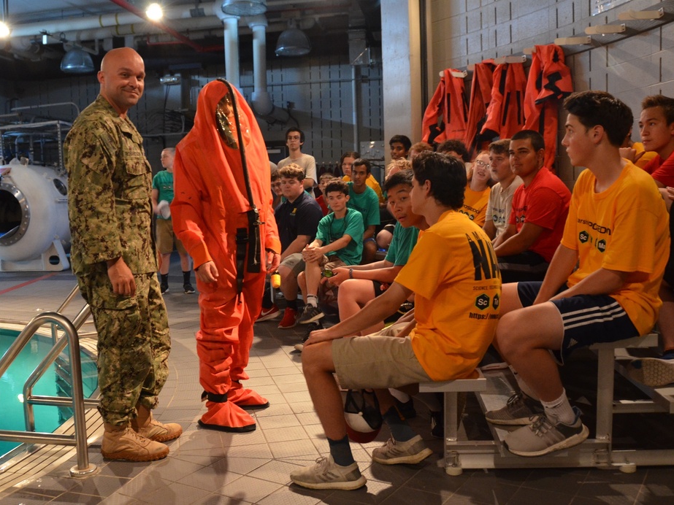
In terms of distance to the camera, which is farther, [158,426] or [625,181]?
[158,426]

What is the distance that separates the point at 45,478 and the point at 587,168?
2.63 metres

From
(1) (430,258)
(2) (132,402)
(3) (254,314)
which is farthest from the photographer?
(3) (254,314)

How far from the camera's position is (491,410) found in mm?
2741

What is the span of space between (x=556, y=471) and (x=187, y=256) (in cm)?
540

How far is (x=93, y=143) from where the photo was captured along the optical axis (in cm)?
249

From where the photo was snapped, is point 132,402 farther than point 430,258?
Yes

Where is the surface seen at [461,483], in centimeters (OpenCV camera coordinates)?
(48, 89, 238)

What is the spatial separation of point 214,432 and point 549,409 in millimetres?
1578

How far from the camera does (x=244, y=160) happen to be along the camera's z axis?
3.03 metres

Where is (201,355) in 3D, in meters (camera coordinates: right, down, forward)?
(-0.66, 0.51, 3.04)

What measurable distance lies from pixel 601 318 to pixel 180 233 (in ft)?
6.15

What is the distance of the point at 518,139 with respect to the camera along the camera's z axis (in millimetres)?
3453

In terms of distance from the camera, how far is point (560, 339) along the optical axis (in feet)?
7.78

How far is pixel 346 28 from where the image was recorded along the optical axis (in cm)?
1197

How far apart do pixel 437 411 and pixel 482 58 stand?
478cm

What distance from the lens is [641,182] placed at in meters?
2.36

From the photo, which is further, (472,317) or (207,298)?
(207,298)

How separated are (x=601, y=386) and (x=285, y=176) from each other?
3.56 m

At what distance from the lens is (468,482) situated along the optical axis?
2.39 m

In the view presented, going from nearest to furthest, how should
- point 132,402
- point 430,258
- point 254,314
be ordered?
point 430,258, point 132,402, point 254,314

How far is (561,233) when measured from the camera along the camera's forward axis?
11.2 ft

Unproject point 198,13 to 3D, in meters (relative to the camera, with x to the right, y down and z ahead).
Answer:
(-2.41, -4.15, 10.77)
